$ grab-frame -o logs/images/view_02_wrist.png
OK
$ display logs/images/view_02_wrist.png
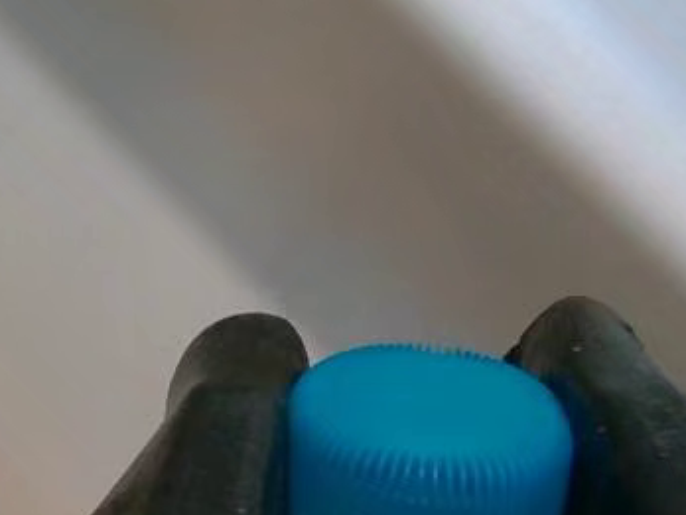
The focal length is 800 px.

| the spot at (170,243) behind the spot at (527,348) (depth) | 14.6 cm. |
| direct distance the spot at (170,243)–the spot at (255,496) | 18.3 cm. |
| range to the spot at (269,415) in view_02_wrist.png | 7.0 cm. |
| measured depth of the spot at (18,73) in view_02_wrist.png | 25.3 cm. |
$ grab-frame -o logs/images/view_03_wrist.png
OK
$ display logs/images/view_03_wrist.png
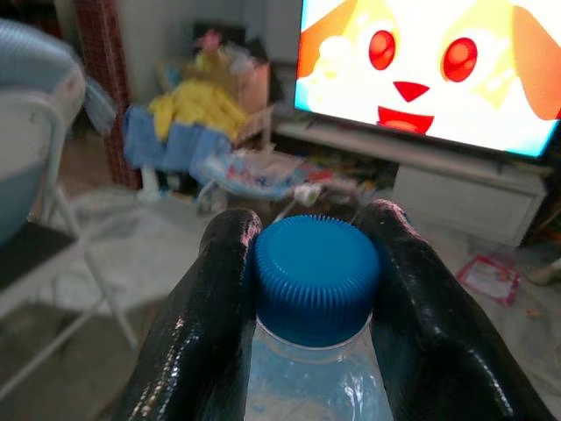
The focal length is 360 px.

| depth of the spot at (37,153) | 69.6 cm. |
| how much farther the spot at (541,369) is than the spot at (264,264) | 88.6 cm. |
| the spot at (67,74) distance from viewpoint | 64.2 cm. |
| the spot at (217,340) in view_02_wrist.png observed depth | 8.5 cm. |
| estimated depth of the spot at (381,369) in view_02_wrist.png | 8.0 cm. |
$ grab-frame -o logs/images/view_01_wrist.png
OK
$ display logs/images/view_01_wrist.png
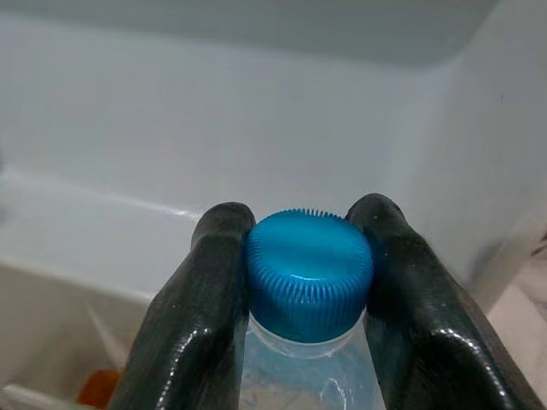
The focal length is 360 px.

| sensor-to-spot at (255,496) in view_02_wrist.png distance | 6.1 cm. |
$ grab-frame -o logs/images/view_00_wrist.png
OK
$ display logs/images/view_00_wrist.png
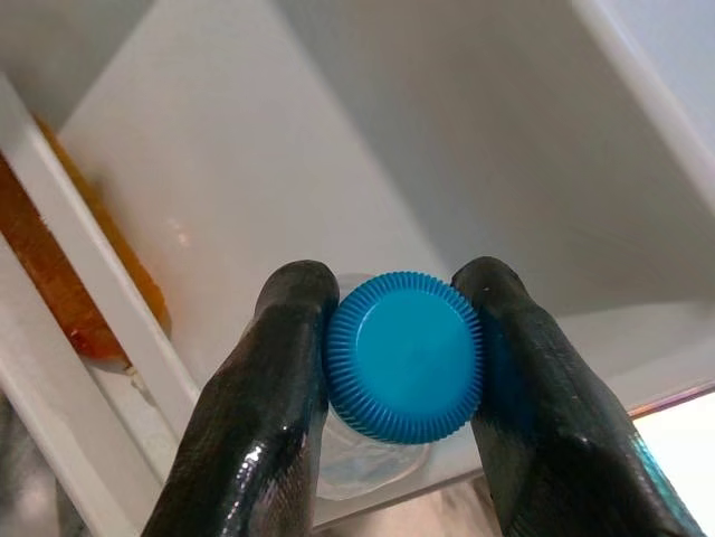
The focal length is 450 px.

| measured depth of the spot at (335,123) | 23.8 cm. |
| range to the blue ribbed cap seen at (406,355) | 7.6 cm. |
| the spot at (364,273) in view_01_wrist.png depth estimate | 7.4 cm. |
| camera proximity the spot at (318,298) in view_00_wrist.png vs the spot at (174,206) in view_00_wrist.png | The spot at (318,298) in view_00_wrist.png. |
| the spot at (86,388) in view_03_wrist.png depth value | 87.8 cm. |
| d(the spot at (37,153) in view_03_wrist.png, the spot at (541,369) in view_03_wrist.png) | 135.7 cm. |
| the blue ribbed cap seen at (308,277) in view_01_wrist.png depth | 7.1 cm. |
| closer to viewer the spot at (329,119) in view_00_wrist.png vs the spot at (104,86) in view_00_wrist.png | The spot at (329,119) in view_00_wrist.png. |
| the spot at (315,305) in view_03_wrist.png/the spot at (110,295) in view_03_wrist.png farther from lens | The spot at (110,295) in view_03_wrist.png. |
